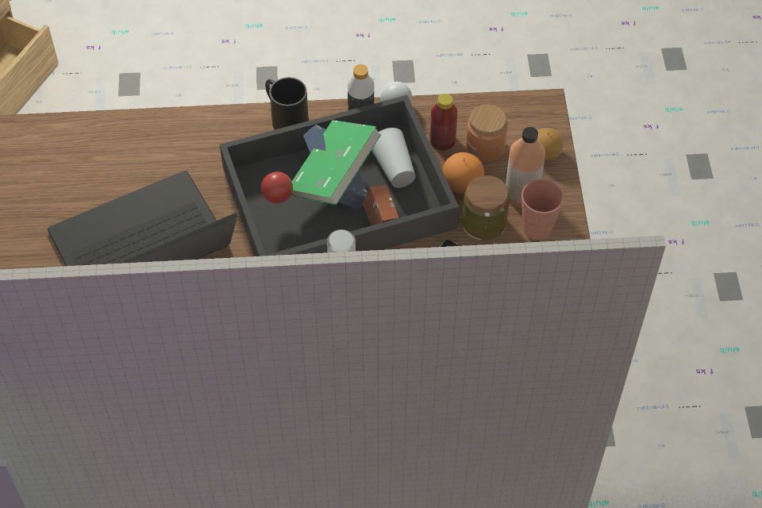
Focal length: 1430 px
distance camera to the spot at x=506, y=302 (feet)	7.8
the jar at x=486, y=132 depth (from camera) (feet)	9.4
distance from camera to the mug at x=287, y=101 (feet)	9.8
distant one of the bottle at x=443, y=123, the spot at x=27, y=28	spot at x=27, y=28
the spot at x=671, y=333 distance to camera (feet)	11.7
